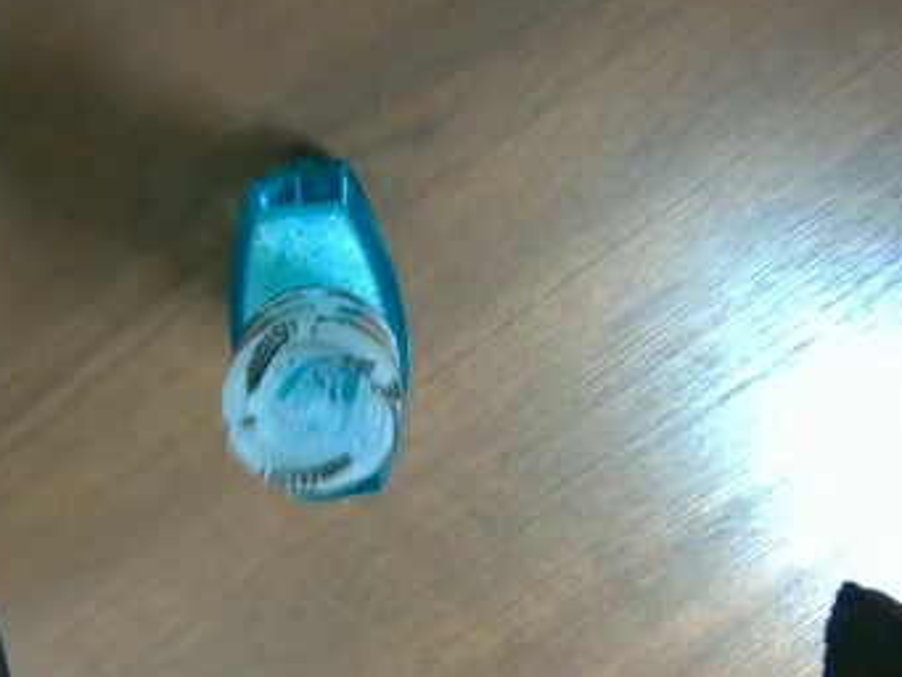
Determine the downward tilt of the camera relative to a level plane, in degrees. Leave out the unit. 74
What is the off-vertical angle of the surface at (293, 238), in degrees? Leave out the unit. 63
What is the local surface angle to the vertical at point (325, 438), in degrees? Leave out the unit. 88
